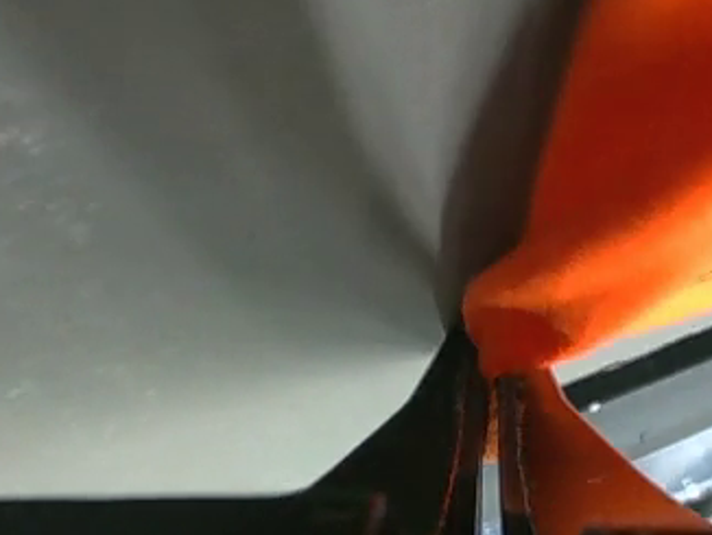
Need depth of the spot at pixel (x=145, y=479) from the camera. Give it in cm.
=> 16.5 cm.
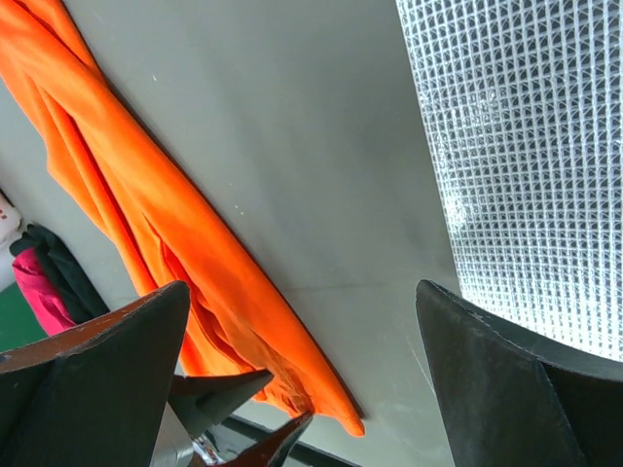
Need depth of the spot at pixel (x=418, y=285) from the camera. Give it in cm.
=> 16.2 cm.
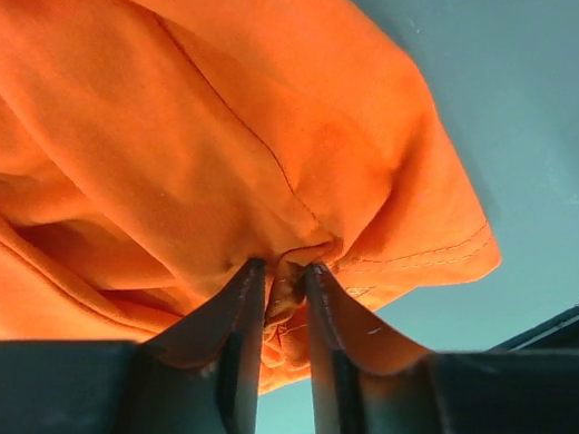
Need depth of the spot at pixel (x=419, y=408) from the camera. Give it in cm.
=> 3.4 cm.
